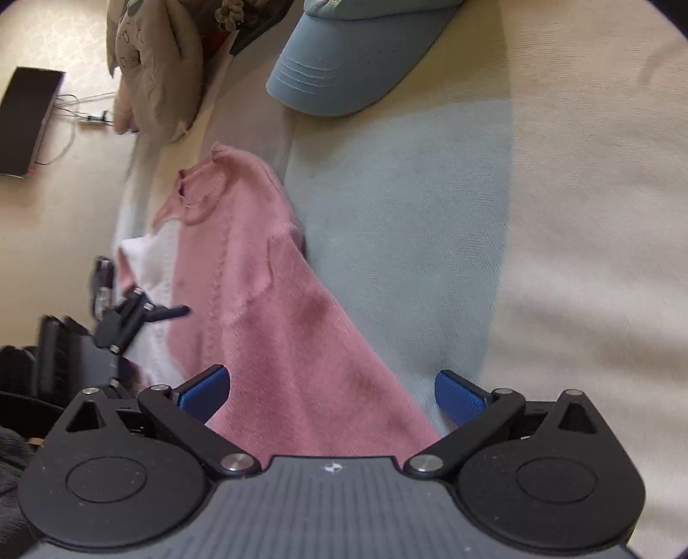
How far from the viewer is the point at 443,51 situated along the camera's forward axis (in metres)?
0.136

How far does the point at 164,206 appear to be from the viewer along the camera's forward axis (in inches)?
19.69

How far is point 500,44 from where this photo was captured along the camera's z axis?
110 millimetres

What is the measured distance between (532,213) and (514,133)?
39mm

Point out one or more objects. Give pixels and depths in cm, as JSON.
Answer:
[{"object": "pink sleeve", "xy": [310, 370], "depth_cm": 18.9}]

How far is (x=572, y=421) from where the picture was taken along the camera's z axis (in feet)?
0.225

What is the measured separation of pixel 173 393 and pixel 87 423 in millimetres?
32

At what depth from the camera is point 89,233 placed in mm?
1555

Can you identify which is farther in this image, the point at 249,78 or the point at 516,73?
the point at 249,78

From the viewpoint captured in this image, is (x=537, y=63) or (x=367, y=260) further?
(x=367, y=260)

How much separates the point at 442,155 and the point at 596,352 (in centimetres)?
11.4

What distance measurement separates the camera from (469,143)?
0.131m

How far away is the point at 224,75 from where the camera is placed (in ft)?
1.250

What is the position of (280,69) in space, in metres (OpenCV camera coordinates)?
(-0.041, -0.176, 0.202)

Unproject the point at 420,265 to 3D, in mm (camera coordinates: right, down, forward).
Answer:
(42, -15, 152)

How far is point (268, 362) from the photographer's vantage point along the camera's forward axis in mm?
202

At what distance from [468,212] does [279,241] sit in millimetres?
124

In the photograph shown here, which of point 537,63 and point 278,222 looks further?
point 278,222
